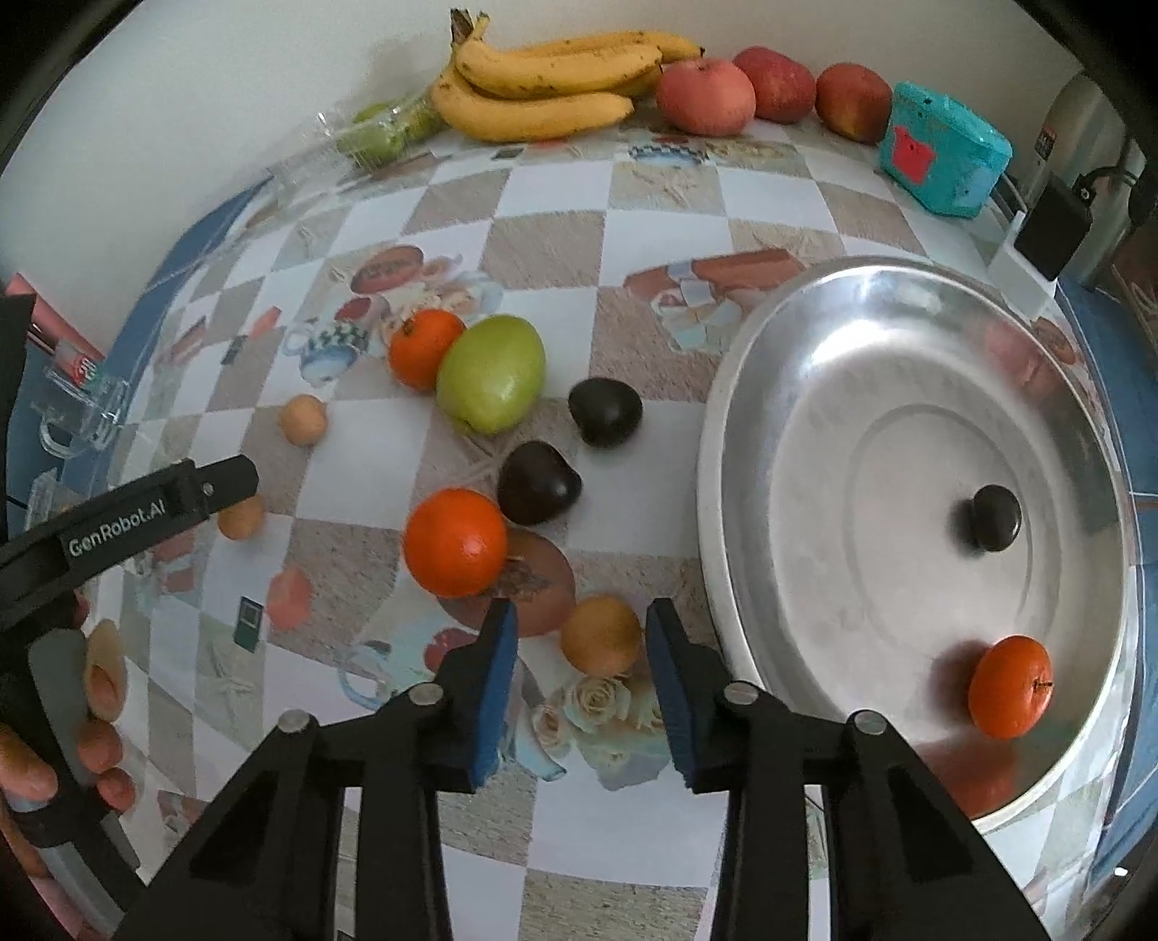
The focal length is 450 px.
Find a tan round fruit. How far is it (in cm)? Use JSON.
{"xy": [601, 638], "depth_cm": 12.6}
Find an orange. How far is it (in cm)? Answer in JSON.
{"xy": [456, 534], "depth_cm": 13.3}
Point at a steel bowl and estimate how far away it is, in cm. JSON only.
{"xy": [882, 390], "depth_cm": 15.5}
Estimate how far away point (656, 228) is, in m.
0.200
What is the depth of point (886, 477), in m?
0.146
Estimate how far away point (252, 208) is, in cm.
33.4
